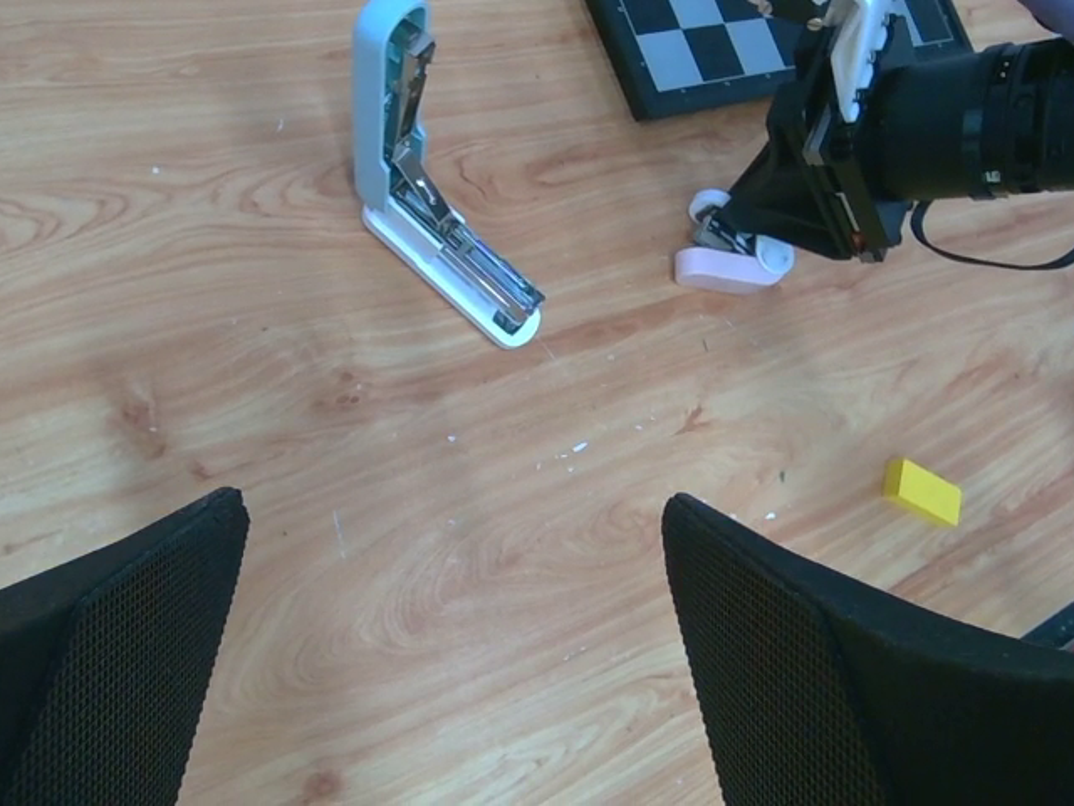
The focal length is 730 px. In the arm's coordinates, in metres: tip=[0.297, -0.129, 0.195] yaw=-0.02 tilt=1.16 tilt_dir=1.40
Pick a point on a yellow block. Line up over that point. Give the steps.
Yellow block: pixel (918, 487)
Where the gripper would land: (314, 553)
Error right in the picture ≈ 0.359 m
Error up in the picture ≈ 0.053 m
Picture right, in the arm's axes = (cos(yaw), sin(yaw)) = (cos(-0.02), sin(-0.02)) = (1.000, -0.020)
Picture up, in the arm's axes = (-sin(yaw), cos(yaw)) = (0.020, 1.000)
Move = error right · picture right + error up · picture up = 0.359 · (1.000, -0.020) + 0.053 · (0.020, 1.000) = (0.360, 0.046) m
New position = tip + move = (0.297, -0.129) + (0.360, 0.046) = (0.657, -0.083) m
Distance to move = √(0.360² + 0.046²) = 0.363 m
Lined up before moving (within 0.02 m)? 0.363 ≥ 0.02, so no
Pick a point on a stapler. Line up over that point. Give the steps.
Stapler: pixel (413, 222)
Where the gripper would land: (314, 553)
Error right in the picture ≈ 0.030 m
Error up in the picture ≈ 0.151 m
Picture right, in the arm's axes = (cos(yaw), sin(yaw)) = (cos(-0.02), sin(-0.02)) = (1.000, -0.020)
Picture up, in the arm's axes = (-sin(yaw), cos(yaw)) = (0.020, 1.000)
Move = error right · picture right + error up · picture up = 0.030 · (1.000, -0.020) + 0.151 · (0.020, 1.000) = (0.033, 0.150) m
New position = tip + move = (0.297, -0.129) + (0.033, 0.150) = (0.330, 0.021) m
Distance to move = √(0.033² + 0.150²) = 0.154 m
Lined up before moving (within 0.02 m)? 0.154 ≥ 0.02, so no
